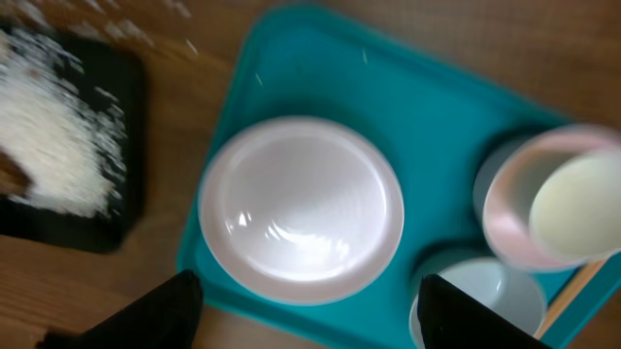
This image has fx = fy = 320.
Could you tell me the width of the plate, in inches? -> The plate has a width of 7.3 in.
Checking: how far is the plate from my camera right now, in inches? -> The depth of the plate is 11.7 in.
